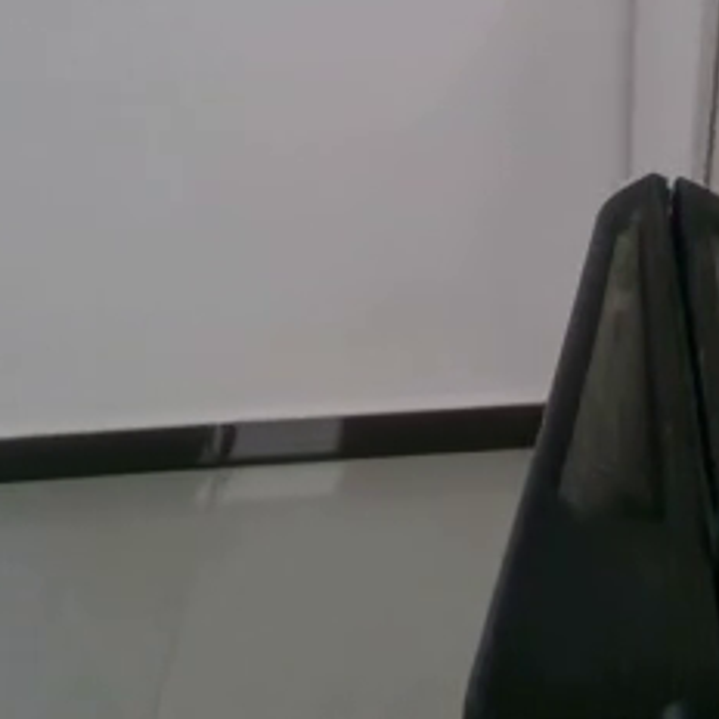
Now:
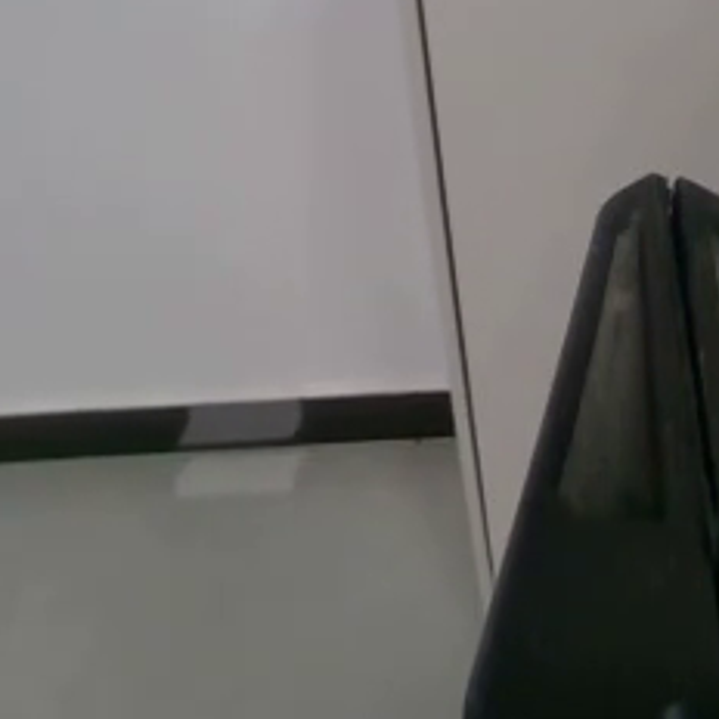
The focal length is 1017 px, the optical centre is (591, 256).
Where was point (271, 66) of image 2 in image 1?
[466, 94]
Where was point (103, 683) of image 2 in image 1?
[285, 685]
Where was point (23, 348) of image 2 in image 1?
[192, 362]
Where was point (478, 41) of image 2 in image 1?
out of view
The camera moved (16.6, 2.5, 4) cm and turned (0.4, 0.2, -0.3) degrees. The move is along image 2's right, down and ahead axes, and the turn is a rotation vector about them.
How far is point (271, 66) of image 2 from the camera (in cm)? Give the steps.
Same point in image 1: (466, 94)
Lens distortion: small
Corrected for the turn = (466, 94) rotated by (-0.4, -0.2, 0.3) degrees = (463, 101)
Disparity in x = 463 - 271 = 192 px
Pixels from centre = 463 - 591 = -128 px
Depth = (focal length * move right - pixels from centre * move ahead) / disparity = (1017 * 16.6 - (-128) * 4) / 192 = (16882.2 - (-512)) / 192 = 17394.2 / 192 = 90.6 cm
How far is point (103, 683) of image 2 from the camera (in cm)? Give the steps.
Same point in image 1: (285, 685)
Lens distortion: small
Corrected for the turn = (285, 685) rotated by (-0.4, -0.2, 0.3) degrees = (278, 692)
Disparity in x = 278 - 103 = 175 px
Pixels from centre = 278 - 591 = -313 px
Depth = (focal length * move right - pixels from centre * move ahead) / disparity = (1017 * 16.6 - (-313) * 4) / 175 = (16882.2 - (-1252)) / 175 = 18134.2 / 175 = 103.6 cm
